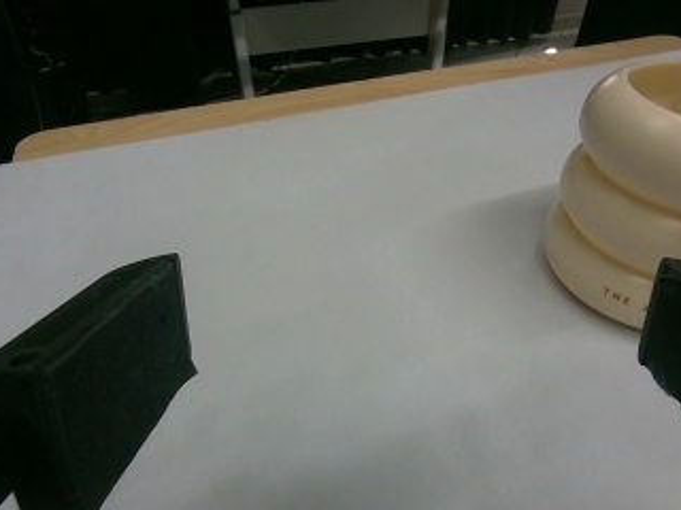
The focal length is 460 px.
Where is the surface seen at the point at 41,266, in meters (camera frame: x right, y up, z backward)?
(-0.161, -0.006, -0.260)

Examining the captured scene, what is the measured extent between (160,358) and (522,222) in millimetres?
246

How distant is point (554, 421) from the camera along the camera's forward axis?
0.179 meters

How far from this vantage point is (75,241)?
10.84 inches

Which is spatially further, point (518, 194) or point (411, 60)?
point (411, 60)

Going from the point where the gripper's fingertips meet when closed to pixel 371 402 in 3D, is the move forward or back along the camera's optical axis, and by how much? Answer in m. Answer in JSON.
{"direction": "forward", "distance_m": 0.077}

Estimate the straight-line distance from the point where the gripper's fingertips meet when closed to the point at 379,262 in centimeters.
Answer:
14.0

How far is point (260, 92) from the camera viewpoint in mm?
1909

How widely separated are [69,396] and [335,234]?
218mm

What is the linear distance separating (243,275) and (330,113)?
20.0 cm

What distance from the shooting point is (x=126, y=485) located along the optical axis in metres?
0.170

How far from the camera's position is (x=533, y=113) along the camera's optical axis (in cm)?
38.7

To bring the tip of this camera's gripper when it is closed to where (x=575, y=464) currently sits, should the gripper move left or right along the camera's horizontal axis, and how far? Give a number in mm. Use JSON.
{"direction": "right", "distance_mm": 71}

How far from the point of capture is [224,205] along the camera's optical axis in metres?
0.297

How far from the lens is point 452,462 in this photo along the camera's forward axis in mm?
170

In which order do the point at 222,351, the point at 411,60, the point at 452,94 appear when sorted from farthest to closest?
the point at 411,60
the point at 452,94
the point at 222,351

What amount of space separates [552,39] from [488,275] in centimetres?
268.0

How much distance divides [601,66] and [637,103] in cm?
36.6

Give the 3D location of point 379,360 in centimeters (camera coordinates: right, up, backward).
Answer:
(1.8, -4.7, -20.5)

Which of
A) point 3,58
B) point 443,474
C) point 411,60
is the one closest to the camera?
point 443,474

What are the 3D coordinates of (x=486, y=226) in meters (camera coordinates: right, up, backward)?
(0.088, 0.017, -0.273)

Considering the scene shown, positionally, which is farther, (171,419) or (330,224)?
(330,224)

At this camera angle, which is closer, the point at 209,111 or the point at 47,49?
the point at 209,111

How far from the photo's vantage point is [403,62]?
213.3cm

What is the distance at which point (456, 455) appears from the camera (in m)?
0.171

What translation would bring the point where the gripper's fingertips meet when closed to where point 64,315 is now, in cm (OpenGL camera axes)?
(-5.5, -0.1, 4.6)
